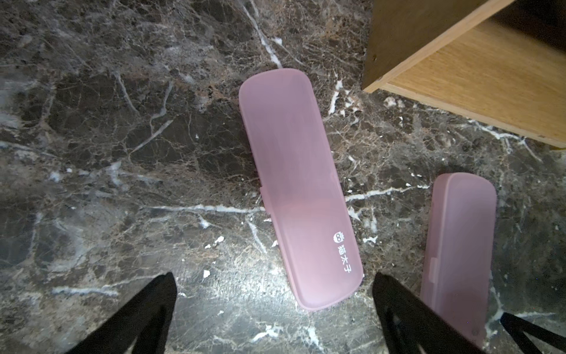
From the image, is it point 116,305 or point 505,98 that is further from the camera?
point 505,98

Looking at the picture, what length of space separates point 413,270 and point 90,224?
325mm

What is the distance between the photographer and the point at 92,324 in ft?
0.536

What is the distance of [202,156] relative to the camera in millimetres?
187

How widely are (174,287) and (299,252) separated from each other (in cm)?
11.3

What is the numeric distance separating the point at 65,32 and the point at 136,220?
16.4 cm

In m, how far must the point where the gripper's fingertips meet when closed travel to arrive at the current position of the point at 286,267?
0.094

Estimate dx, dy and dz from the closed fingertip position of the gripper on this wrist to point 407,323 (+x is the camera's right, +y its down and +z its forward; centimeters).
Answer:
(4.8, 0.2, -2.2)

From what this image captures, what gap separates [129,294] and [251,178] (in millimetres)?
140

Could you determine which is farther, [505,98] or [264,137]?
[505,98]

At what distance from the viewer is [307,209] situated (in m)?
0.186

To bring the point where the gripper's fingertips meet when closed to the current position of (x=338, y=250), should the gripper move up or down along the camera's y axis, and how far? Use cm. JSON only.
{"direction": "down", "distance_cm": 2.0}

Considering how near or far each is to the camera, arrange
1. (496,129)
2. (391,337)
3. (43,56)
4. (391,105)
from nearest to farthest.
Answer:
(391,337)
(43,56)
(391,105)
(496,129)

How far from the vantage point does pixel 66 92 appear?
168 millimetres

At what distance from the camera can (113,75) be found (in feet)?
0.576

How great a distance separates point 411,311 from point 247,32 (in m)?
0.237

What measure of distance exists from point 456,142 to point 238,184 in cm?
27.4

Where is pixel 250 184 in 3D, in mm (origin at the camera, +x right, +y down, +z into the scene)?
(-27, 12, 196)

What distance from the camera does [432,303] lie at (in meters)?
0.222

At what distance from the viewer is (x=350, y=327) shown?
20.8 cm

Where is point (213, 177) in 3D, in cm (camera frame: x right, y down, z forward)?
(-6.1, 0.5, 18.8)

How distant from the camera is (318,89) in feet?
0.706

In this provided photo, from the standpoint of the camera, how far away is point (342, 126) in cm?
21.9

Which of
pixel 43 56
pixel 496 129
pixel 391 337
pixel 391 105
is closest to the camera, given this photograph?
pixel 391 337

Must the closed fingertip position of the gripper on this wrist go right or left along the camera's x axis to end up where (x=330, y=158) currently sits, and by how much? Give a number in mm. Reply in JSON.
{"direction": "right", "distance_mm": 51}

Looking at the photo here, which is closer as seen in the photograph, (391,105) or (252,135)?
(252,135)

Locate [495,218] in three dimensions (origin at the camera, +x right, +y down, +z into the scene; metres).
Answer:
(0.283, 0.056, 0.256)
